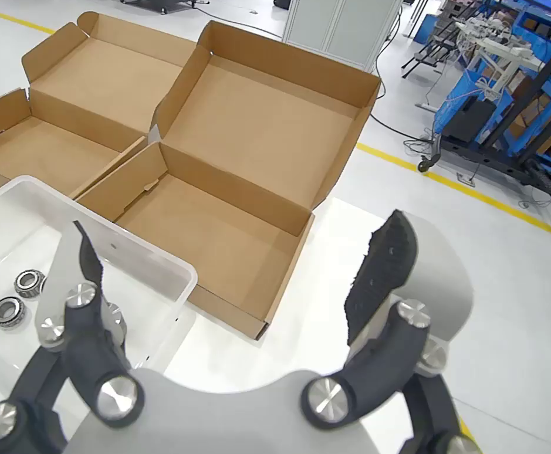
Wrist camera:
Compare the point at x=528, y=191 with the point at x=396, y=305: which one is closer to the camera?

The point at x=396, y=305.

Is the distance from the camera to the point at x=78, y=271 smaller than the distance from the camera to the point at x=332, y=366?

Yes.

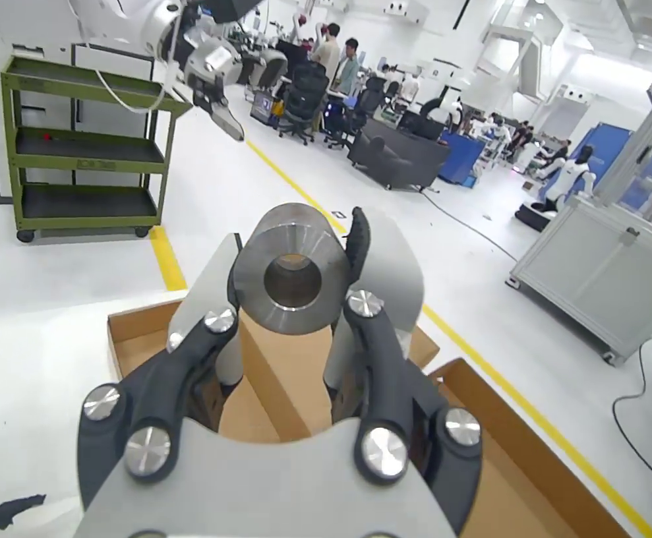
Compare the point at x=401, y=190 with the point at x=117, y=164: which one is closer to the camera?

The point at x=117, y=164.

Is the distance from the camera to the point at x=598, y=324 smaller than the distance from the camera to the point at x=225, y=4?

No.

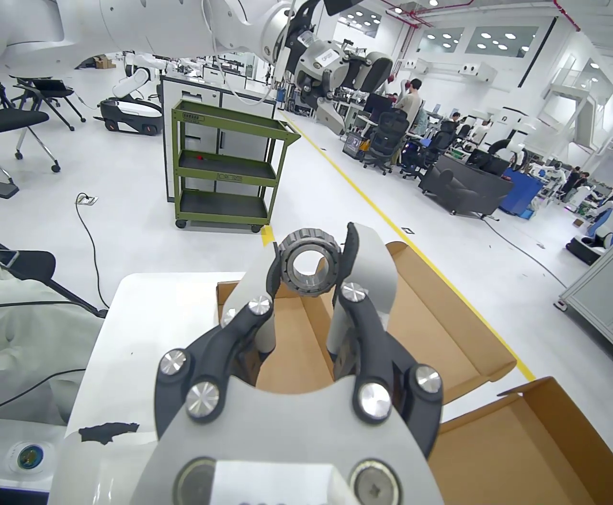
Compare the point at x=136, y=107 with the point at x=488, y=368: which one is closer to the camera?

The point at x=488, y=368.

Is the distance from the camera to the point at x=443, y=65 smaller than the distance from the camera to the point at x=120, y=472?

No.

